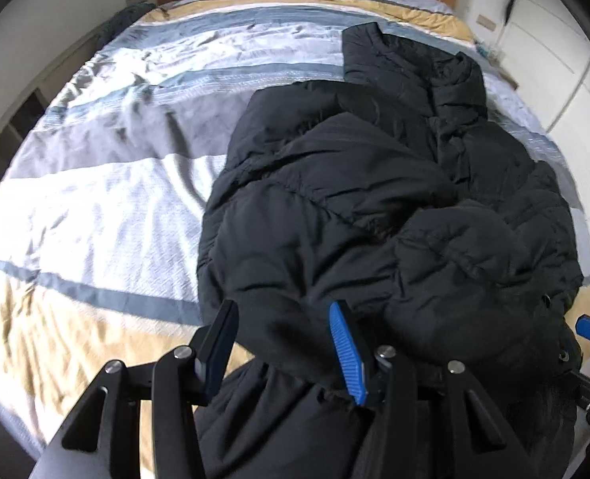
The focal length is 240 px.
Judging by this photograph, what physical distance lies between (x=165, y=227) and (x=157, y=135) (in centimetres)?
17.1

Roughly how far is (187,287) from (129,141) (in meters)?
0.273

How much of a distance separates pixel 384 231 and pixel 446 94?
0.339 metres

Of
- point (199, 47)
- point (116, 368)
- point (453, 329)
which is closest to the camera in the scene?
point (116, 368)

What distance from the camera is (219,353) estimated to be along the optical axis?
0.076 m

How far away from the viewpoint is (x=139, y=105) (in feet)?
1.118

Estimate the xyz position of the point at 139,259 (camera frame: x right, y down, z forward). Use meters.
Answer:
(-0.169, 0.021, 0.226)

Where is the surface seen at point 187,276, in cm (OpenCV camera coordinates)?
(-10.6, 3.6, 22.1)

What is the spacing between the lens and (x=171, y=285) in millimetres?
217

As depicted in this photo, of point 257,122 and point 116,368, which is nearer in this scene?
point 116,368

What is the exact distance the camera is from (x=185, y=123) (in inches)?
12.47

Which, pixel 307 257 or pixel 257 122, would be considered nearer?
pixel 307 257

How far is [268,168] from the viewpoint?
17.1 cm

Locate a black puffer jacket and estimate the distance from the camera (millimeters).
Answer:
(388, 212), 149 millimeters

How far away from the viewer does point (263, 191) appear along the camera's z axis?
0.161 metres

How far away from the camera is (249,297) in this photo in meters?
0.150

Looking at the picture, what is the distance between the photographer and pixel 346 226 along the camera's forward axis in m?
0.148

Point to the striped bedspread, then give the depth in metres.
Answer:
[102, 196], 0.259 metres

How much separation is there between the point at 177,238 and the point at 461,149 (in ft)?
1.258
